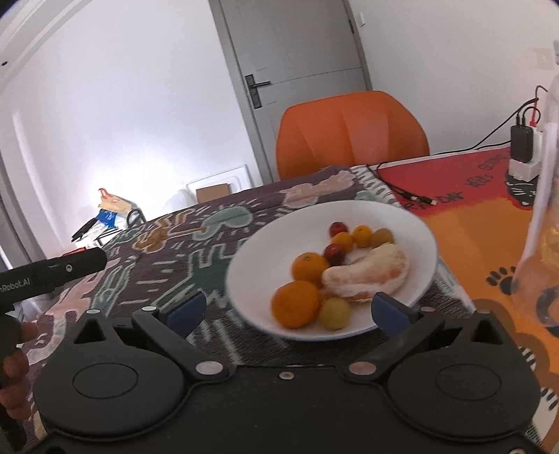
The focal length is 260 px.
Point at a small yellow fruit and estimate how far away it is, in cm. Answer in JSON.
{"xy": [335, 313], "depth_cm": 19.1}
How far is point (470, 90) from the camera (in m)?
0.626
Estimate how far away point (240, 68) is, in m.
1.415
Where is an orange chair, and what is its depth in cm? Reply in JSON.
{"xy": [353, 129], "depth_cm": 76.4}
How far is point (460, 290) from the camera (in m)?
0.189
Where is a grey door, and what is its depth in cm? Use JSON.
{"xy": [297, 70], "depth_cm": 143.8}
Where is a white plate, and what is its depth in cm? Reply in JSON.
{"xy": [412, 224], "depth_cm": 24.8}
